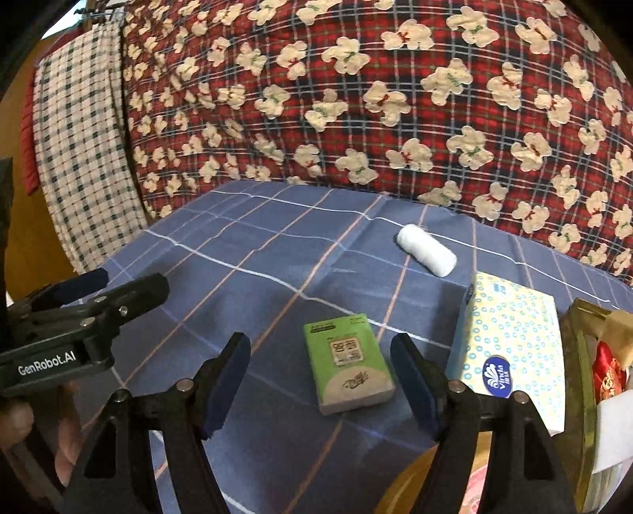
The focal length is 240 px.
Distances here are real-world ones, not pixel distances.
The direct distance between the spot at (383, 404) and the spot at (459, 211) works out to thirty-six centimetres.
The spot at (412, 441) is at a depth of thirteen centimetres.
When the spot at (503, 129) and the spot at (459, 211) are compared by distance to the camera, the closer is the spot at (503, 129).
